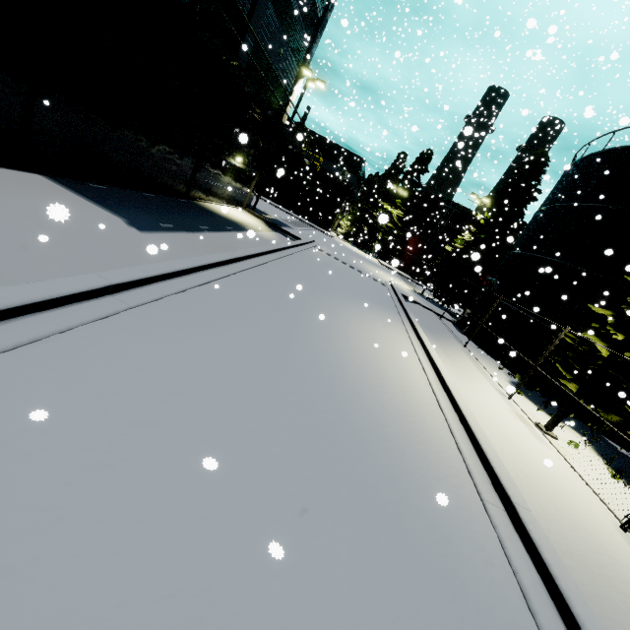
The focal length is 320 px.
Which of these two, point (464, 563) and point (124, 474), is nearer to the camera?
point (124, 474)

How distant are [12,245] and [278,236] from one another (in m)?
16.9

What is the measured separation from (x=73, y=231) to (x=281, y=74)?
1753 cm

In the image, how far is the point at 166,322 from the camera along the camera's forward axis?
209 inches

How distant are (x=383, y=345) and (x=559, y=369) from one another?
8.27 meters

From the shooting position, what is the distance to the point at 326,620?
257 centimetres

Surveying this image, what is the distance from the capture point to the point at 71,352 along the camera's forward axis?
375 cm

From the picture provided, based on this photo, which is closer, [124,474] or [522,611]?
[124,474]

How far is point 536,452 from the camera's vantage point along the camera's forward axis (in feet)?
26.8

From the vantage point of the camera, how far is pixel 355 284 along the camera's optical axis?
1823 cm

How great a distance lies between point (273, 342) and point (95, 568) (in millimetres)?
4608

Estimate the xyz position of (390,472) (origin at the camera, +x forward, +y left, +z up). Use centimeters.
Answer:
(465, -111, -233)

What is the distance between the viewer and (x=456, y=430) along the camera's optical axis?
272 inches

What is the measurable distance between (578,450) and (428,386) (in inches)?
225

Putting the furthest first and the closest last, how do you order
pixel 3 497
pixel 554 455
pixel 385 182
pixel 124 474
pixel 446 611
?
pixel 385 182, pixel 554 455, pixel 446 611, pixel 124 474, pixel 3 497

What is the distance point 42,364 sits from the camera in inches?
134

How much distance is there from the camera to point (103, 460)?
2.84 metres

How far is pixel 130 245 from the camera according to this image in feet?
26.1

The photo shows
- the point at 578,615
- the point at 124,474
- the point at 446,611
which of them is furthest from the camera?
the point at 578,615

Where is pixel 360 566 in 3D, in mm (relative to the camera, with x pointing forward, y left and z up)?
(3135, -456, -2503)

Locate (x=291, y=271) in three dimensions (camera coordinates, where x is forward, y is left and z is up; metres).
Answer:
(13.40, 0.98, 1.86)

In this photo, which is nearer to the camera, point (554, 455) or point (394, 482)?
point (394, 482)

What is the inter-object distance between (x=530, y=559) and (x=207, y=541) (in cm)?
444
